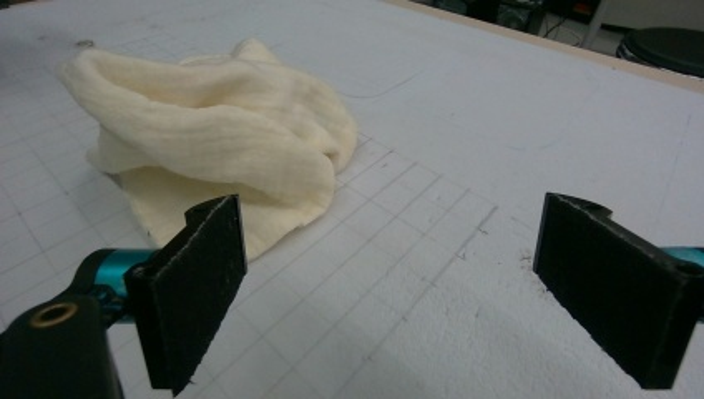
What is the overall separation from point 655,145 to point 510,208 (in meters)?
0.14

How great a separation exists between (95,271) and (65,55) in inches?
15.45

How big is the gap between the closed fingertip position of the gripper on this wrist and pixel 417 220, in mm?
94

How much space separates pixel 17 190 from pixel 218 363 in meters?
0.18

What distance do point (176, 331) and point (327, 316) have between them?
98mm

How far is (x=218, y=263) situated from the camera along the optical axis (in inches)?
3.37

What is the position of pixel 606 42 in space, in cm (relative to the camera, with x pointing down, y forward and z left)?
(-79.5, 181.9, -129.8)

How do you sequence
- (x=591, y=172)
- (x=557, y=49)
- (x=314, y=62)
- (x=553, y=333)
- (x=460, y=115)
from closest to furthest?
(x=553, y=333)
(x=591, y=172)
(x=460, y=115)
(x=314, y=62)
(x=557, y=49)

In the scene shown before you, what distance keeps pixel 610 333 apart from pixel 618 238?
0.067 ft

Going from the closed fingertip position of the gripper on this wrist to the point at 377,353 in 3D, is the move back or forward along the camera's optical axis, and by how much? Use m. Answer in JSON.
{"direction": "forward", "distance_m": 0.035}

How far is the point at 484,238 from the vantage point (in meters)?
0.19

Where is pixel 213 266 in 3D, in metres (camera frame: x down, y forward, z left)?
(0.016, 0.083, 0.032)

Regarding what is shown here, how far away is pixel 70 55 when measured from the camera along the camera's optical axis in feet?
1.15

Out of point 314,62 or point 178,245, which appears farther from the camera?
point 314,62

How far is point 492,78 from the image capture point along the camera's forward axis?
33.1cm

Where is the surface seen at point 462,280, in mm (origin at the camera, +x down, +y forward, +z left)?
(39, 174, -53)

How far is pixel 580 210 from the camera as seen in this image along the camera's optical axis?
0.08 meters

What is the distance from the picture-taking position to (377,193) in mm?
217

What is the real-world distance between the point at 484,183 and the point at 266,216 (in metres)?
0.13

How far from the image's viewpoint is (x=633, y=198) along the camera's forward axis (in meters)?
0.22

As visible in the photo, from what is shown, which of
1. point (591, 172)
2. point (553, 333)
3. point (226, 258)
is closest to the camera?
point (226, 258)

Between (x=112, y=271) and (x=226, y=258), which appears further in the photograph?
(x=226, y=258)

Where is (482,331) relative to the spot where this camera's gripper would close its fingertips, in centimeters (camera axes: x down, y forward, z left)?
(5.1, 4.3, -4.8)

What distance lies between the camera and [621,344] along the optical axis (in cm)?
7.3

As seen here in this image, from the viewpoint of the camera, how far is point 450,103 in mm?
296

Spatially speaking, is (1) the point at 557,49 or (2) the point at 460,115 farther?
(1) the point at 557,49

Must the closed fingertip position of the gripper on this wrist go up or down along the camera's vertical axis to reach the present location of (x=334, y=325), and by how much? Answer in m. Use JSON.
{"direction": "down", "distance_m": 0.048}
